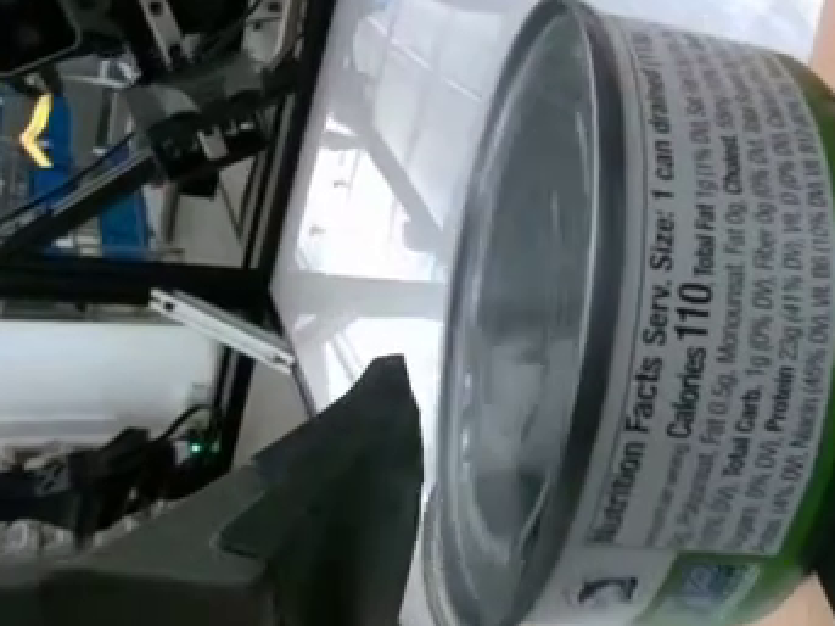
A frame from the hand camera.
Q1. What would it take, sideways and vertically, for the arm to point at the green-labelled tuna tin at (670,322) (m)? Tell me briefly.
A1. Translate 0.004 m to the right and 0.021 m up.

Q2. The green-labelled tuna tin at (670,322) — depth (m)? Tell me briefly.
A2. Maybe 0.082 m.

